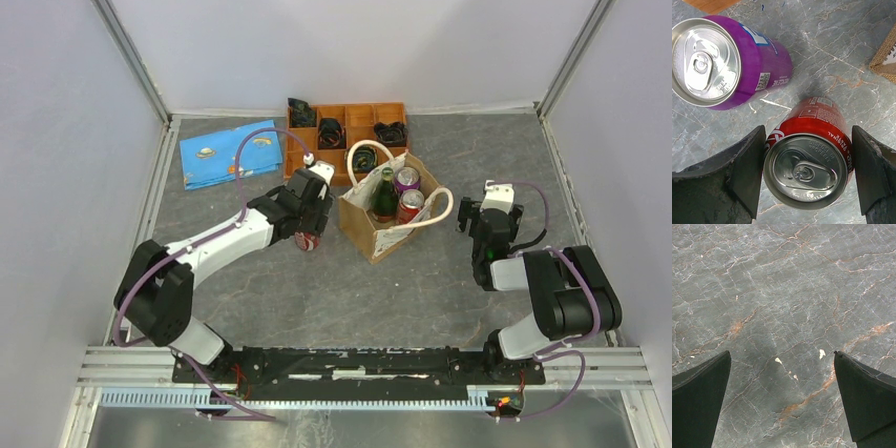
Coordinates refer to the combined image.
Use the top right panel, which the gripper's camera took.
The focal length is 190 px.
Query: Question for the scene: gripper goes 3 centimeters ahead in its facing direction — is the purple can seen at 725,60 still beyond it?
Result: no
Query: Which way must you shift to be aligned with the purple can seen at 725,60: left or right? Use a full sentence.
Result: Relative to my fingers, the purple can seen at 725,60 is on my left.
